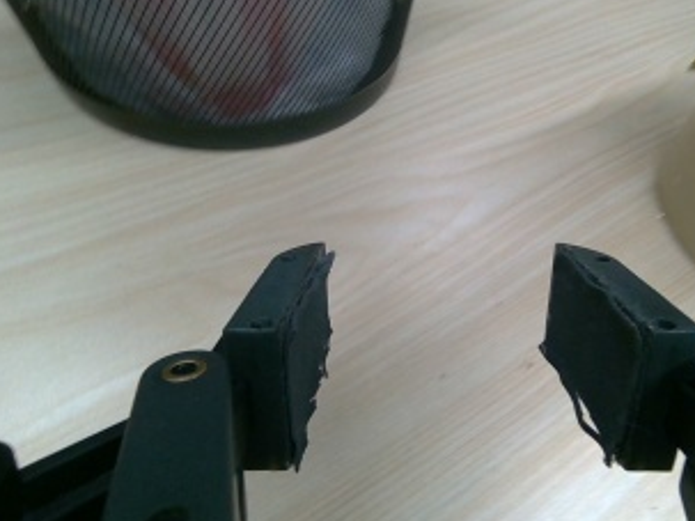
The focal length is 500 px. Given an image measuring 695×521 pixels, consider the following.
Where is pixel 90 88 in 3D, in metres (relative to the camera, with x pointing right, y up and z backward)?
(-0.110, 0.074, -0.226)

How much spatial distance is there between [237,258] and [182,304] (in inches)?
1.09

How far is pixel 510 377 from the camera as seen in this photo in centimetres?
18.4

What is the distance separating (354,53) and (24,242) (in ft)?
0.525

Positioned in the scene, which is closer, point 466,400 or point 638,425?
point 638,425

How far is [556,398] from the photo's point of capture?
0.590 ft

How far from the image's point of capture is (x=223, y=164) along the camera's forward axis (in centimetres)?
23.4

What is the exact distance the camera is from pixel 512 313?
0.199m

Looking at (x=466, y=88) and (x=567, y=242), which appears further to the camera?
(x=466, y=88)

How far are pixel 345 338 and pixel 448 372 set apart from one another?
41mm

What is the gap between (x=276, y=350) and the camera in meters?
0.075

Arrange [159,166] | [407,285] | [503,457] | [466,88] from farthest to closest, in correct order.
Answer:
1. [466,88]
2. [159,166]
3. [407,285]
4. [503,457]

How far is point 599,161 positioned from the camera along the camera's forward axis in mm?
256

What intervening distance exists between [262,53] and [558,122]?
0.549 feet

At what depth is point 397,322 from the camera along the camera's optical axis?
0.638ft

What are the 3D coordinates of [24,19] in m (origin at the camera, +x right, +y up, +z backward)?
(-0.132, 0.099, -0.219)

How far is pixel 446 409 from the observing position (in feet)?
0.578

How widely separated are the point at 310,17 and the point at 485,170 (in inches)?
4.24

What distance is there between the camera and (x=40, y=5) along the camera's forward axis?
0.660 feet

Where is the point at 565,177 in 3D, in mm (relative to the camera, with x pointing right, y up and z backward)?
(113, 43, -247)

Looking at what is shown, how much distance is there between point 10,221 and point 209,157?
81 millimetres

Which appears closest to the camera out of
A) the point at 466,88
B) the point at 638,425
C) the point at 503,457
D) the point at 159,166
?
the point at 638,425

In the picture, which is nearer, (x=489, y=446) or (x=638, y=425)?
(x=638, y=425)
